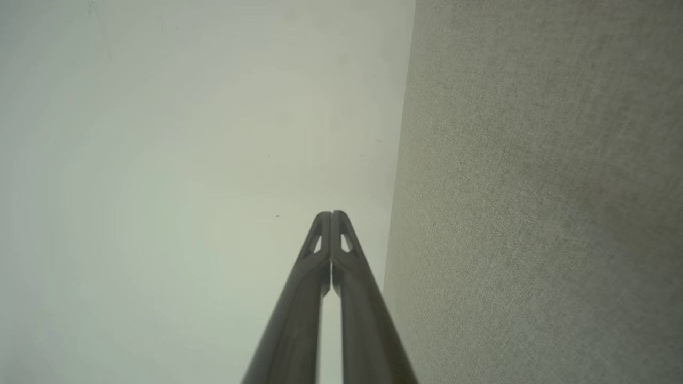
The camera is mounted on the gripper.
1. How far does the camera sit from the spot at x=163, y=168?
roughly 0.386 metres
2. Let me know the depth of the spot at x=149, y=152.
roughly 0.374 metres
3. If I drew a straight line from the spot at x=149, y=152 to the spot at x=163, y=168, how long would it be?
roughly 0.028 metres
